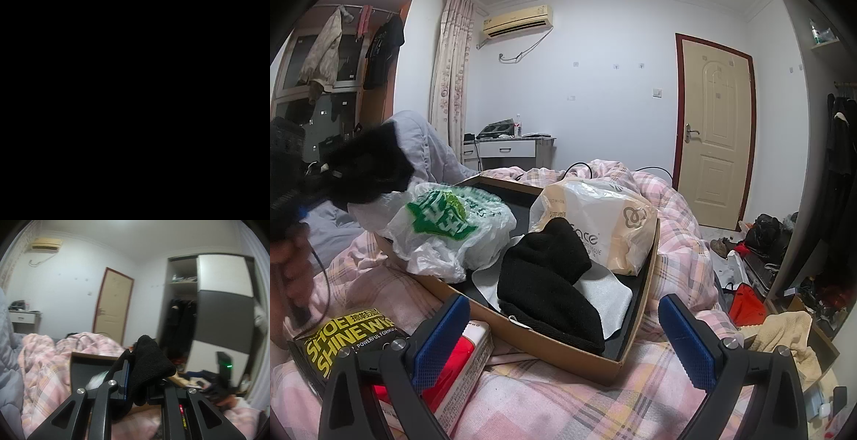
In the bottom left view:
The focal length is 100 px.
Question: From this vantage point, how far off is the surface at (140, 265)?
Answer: It's roughly 9 feet from the lens.

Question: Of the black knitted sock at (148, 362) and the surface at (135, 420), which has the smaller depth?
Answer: I'd say the black knitted sock at (148, 362).

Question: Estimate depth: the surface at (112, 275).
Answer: Estimated at 7 feet.

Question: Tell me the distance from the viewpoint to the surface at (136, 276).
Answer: It's about 9 feet away.

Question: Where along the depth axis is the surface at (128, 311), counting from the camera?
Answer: It's 9 feet away.

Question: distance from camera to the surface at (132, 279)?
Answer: The surface at (132, 279) sits about 9 feet away.

